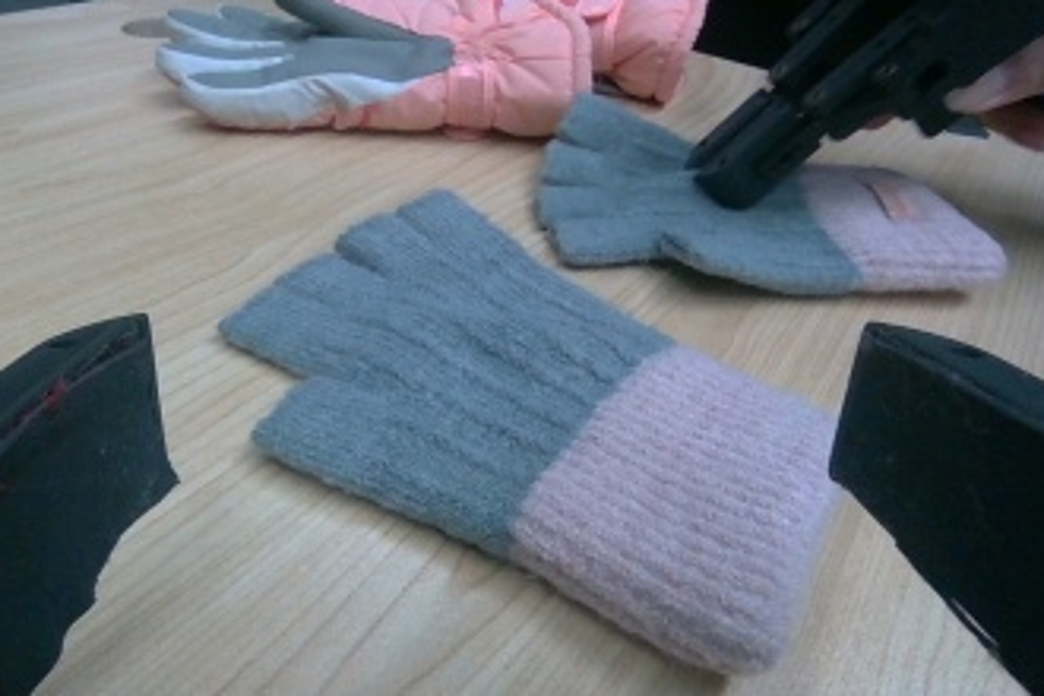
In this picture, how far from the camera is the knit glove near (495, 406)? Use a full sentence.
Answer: The knit glove near (495, 406) has a depth from the camera of 6.7 inches.
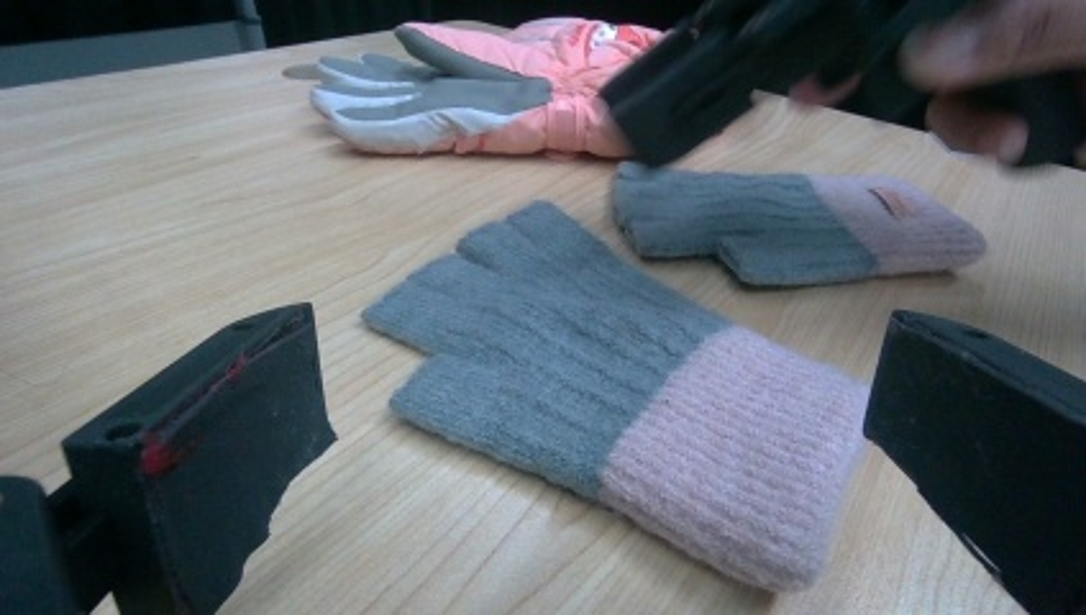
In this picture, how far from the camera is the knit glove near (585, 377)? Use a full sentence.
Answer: The knit glove near (585, 377) has a depth from the camera of 6.7 inches.
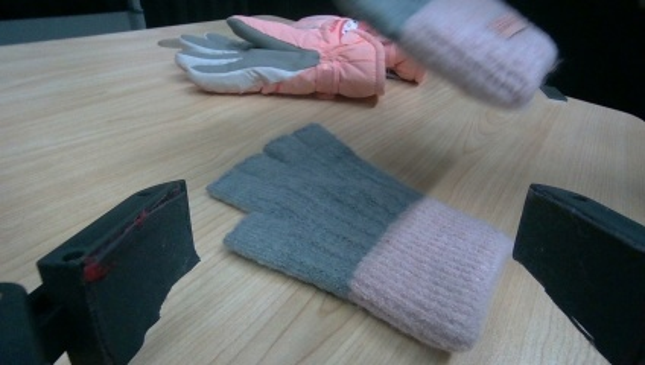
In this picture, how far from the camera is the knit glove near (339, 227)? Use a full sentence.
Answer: The knit glove near (339, 227) has a depth from the camera of 6.7 inches.
